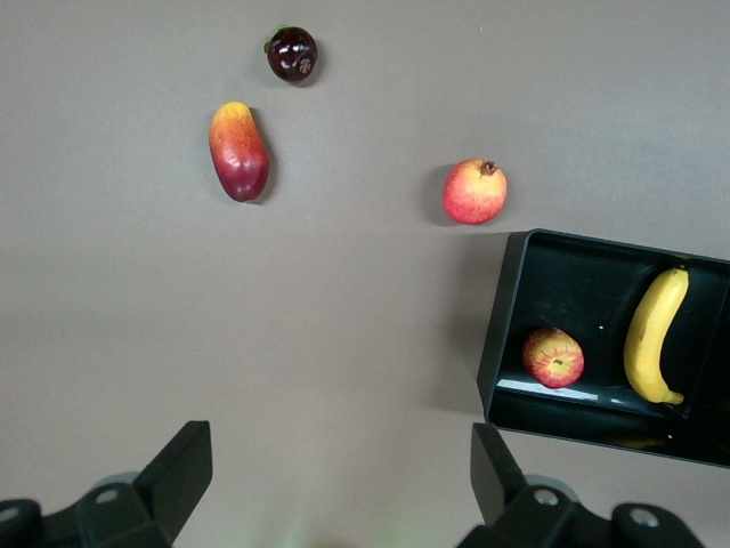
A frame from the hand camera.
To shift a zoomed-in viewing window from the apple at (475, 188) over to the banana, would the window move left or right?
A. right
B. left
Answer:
A
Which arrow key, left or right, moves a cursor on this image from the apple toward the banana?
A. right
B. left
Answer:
A
